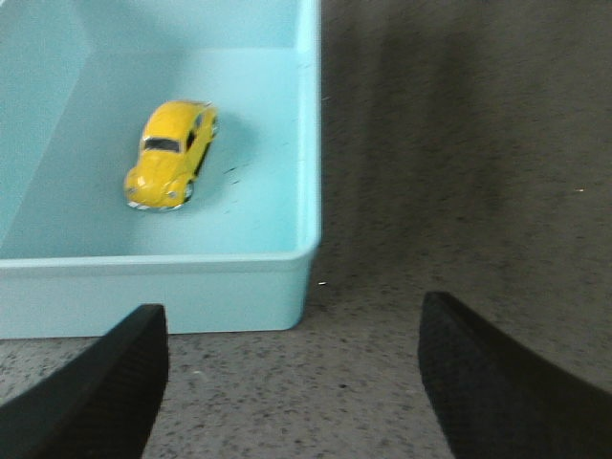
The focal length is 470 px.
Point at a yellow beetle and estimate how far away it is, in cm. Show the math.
Location: (169, 152)
Edges: (149, 207), (192, 101)
Size in pixels = sqrt((192 - 149)^2 + (207 - 101)^2) = 114 px
Actual size ≈ 9.2 cm
Distance from the camera = focal length * actual size / size in pixels = 470 * 9.2 / 114 = 37.9 cm
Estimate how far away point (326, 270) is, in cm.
33.0
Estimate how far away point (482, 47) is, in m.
0.485
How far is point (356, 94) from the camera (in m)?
0.446
